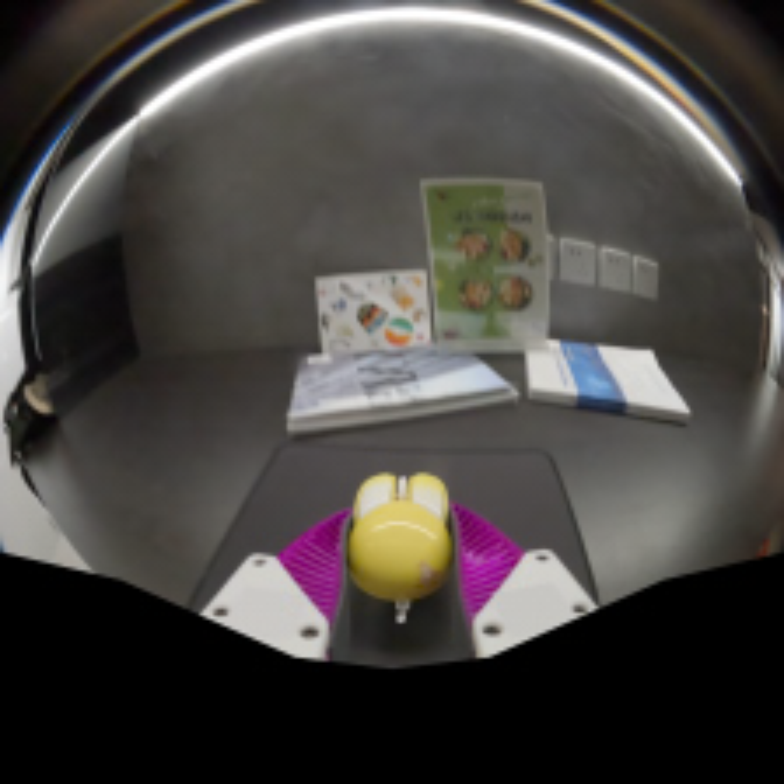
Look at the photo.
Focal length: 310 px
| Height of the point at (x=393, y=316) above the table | 6.5 cm. |
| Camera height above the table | 20.6 cm. |
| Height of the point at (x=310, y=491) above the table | 0.0 cm. |
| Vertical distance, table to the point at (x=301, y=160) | 40.7 cm. |
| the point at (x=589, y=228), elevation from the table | 27.1 cm. |
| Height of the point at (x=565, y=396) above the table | 1.6 cm. |
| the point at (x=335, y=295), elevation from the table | 11.2 cm. |
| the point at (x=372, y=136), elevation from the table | 44.1 cm. |
